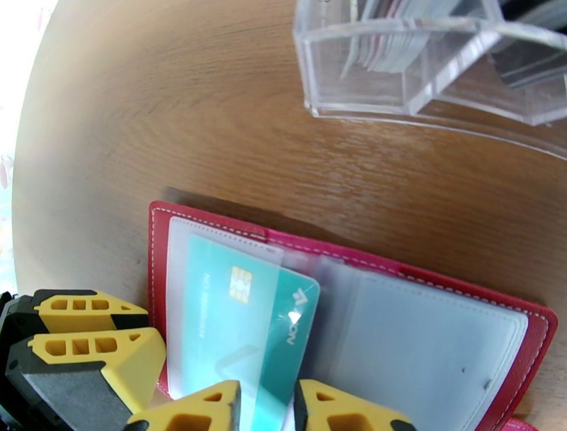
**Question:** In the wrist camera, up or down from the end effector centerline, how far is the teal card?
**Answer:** 0.5 inches up

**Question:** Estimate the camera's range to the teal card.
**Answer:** Approx. 4.0 inches

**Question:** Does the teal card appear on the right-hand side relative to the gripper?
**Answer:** No

